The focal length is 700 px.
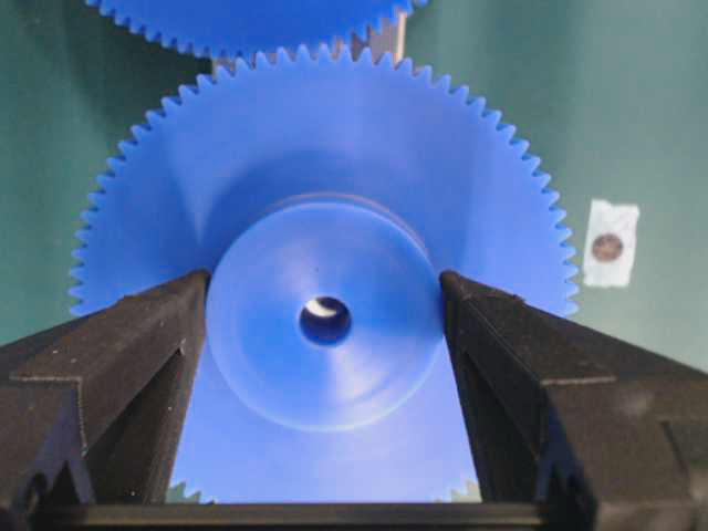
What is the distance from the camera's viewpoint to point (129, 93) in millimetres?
250

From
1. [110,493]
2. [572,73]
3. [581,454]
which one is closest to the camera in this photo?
[581,454]

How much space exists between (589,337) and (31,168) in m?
0.21

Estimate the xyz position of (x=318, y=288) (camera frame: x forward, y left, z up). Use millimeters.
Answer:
(156, 5, -6)

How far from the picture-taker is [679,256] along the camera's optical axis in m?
0.25

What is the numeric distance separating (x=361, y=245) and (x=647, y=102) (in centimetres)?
14.5

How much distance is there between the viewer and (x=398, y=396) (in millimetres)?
162

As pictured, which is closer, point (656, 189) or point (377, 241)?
point (377, 241)

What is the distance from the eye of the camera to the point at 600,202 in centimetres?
25.0

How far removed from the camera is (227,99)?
6.36 inches

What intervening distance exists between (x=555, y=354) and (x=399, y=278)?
0.181 ft

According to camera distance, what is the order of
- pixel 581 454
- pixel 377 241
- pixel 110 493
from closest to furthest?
pixel 581 454
pixel 110 493
pixel 377 241

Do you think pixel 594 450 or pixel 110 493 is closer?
pixel 594 450

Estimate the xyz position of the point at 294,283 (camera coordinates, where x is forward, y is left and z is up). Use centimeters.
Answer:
(15.6, 1.0, -0.5)

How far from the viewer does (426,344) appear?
16.0 cm

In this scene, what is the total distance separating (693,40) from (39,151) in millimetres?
233

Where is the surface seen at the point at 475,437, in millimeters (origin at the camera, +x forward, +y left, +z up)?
(138, -26, -35)

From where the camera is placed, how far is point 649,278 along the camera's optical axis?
256mm

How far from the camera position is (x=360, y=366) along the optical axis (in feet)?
0.53

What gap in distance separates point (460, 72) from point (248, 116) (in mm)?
107

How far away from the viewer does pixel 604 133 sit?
24.6 centimetres

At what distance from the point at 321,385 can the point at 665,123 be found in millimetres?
163
